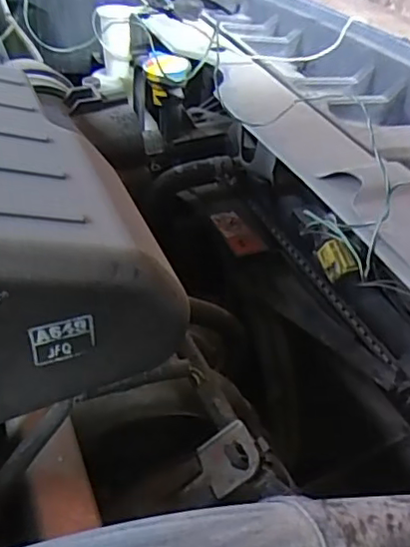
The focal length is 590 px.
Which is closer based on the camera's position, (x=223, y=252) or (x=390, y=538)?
(x=390, y=538)

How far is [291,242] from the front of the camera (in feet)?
1.707

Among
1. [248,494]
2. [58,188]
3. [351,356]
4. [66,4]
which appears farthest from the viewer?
[66,4]

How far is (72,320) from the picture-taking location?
0.195 meters

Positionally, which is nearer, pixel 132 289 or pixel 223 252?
pixel 132 289

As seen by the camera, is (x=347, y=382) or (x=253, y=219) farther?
(x=253, y=219)

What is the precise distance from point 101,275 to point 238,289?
1.060 feet

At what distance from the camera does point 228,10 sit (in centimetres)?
73.1

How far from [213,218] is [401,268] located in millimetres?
240

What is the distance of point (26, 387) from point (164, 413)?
0.124 meters

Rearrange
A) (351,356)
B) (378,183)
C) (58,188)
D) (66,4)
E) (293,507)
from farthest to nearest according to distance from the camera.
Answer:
1. (66,4)
2. (351,356)
3. (378,183)
4. (58,188)
5. (293,507)

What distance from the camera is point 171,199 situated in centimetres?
55.7

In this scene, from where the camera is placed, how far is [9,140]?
227mm

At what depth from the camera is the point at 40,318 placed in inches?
7.40

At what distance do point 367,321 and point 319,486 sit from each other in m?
0.154

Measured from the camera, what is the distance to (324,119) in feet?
1.594

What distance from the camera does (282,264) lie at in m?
0.517

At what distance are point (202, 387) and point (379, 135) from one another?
288mm

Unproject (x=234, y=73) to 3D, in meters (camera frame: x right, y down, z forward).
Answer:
(0.027, -0.183, 0.546)

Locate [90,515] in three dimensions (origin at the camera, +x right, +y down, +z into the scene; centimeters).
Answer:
(-5.0, 10.4, 25.0)

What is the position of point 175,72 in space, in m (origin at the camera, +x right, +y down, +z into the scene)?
(-0.027, -0.178, 0.524)

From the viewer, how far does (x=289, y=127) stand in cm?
46.3

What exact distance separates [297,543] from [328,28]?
23.76 inches
